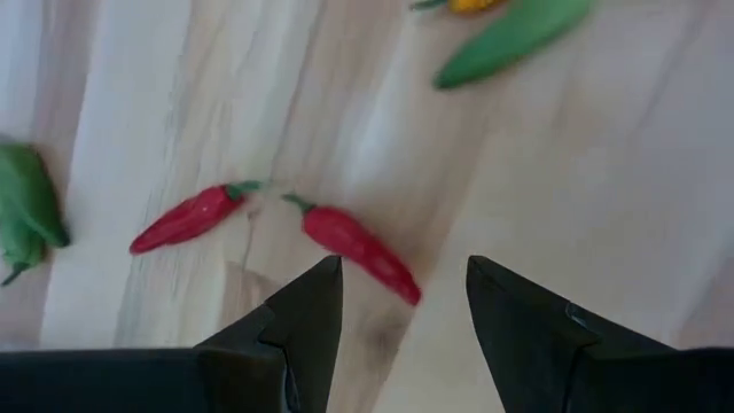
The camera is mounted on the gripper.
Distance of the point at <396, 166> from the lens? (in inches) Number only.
6
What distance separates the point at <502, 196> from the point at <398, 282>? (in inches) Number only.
2
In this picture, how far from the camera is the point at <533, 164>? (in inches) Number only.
5
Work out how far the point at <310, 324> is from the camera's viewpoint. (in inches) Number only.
3
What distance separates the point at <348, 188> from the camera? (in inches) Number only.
6
